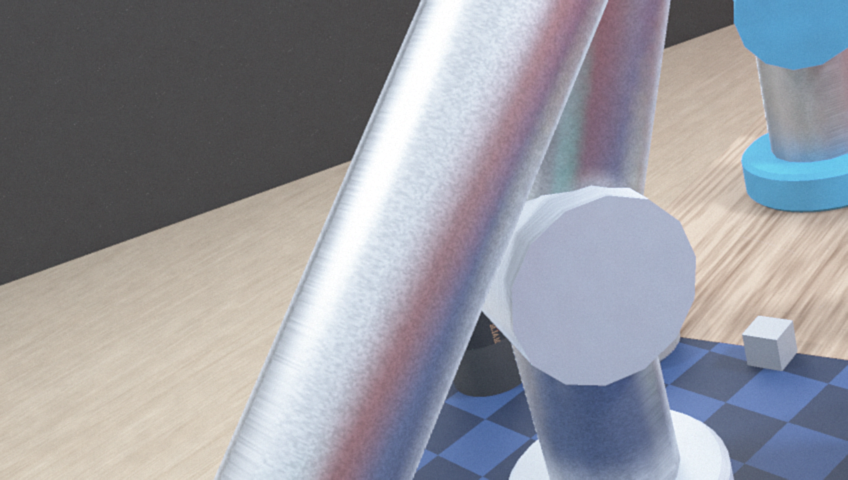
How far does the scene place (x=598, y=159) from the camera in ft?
1.619

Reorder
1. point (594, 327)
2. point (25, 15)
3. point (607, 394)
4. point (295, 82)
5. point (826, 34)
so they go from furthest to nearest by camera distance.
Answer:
point (295, 82) → point (25, 15) → point (826, 34) → point (607, 394) → point (594, 327)

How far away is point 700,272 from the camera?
840mm

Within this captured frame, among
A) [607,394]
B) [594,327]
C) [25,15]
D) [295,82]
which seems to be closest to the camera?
[594,327]

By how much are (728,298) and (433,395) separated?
43.6cm

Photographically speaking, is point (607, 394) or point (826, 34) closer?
point (607, 394)

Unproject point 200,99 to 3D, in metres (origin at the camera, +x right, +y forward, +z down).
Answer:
(-0.868, 4.168, -0.546)

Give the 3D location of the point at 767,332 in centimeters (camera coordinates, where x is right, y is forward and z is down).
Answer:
(22.3, 69.6, 6.0)

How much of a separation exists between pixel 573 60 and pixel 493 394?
0.373 metres

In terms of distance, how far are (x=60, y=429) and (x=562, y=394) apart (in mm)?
2706

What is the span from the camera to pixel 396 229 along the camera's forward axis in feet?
1.340

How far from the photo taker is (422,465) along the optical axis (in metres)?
0.712

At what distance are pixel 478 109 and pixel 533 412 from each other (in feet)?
0.693

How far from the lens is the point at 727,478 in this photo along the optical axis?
0.570 m

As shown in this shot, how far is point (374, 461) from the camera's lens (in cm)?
40.3

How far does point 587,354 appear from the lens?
50.6 cm

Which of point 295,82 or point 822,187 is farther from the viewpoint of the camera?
point 295,82

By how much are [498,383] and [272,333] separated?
96.62 inches

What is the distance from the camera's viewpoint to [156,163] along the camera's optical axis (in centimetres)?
420.7

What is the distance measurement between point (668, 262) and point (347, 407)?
0.185 m

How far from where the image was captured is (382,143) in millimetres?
424

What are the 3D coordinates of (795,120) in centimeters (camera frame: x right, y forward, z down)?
(30.2, 87.1, -9.7)
